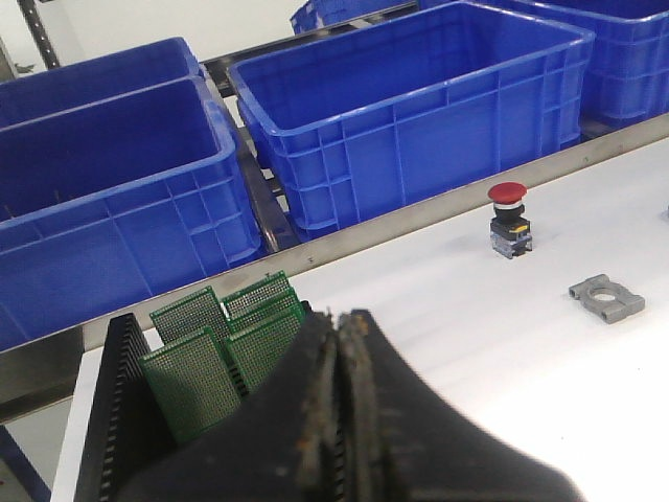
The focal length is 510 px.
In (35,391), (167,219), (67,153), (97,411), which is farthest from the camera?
(67,153)

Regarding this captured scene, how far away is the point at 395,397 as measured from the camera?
79mm

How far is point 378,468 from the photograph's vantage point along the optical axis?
2.75 inches

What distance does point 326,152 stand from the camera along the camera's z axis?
0.58 meters

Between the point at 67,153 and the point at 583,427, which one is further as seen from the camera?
the point at 67,153

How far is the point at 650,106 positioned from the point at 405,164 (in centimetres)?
38.0

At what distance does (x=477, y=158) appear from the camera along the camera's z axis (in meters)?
0.67

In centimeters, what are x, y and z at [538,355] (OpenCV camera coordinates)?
(17.1, 10.7, 43.5)

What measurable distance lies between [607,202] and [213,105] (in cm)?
50.9

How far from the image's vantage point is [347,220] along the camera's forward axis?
2.129 ft

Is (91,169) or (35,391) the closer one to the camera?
(35,391)

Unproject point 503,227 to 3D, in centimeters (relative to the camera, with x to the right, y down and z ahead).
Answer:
(18.2, 0.0, 55.6)

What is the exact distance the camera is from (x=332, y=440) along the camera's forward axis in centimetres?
9.2

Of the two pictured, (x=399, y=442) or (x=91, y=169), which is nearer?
(x=399, y=442)

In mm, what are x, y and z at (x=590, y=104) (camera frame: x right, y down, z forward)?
(373, -181, 758)

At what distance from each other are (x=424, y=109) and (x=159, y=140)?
434 mm

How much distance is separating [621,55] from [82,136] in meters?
0.77

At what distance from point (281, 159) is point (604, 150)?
45.7 cm

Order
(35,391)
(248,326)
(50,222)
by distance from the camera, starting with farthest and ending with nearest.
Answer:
(35,391)
(50,222)
(248,326)

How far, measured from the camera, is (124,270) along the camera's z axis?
574 millimetres

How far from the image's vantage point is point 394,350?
0.320ft

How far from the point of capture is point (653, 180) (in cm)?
64.1

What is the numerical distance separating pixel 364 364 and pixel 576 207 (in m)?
0.61
